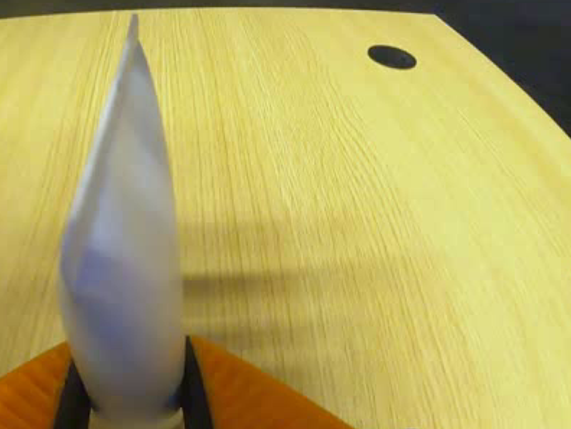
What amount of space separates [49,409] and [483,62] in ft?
1.872

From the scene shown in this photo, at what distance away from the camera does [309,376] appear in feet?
0.753

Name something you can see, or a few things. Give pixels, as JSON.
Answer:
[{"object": "tube", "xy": [123, 247]}]

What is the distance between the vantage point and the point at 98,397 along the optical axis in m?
0.111

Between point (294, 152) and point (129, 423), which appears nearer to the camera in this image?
point (129, 423)

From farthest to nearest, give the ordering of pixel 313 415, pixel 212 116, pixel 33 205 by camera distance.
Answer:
pixel 212 116 → pixel 33 205 → pixel 313 415

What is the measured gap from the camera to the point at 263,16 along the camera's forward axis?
52.0 cm

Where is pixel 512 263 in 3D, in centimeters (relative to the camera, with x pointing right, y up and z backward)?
(16.3, -4.4, -29.9)

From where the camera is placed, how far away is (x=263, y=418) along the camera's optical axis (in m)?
0.106

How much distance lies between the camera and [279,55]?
0.452 meters

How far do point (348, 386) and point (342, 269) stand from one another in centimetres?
8.2

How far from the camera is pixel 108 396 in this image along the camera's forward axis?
0.109 meters

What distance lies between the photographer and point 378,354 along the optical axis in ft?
0.798

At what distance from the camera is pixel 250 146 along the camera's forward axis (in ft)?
1.143

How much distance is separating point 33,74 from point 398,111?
0.354 metres

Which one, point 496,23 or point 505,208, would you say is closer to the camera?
point 505,208

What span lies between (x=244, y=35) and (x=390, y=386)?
1.373 ft

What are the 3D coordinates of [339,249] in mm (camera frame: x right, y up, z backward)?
(35, -25, -292)
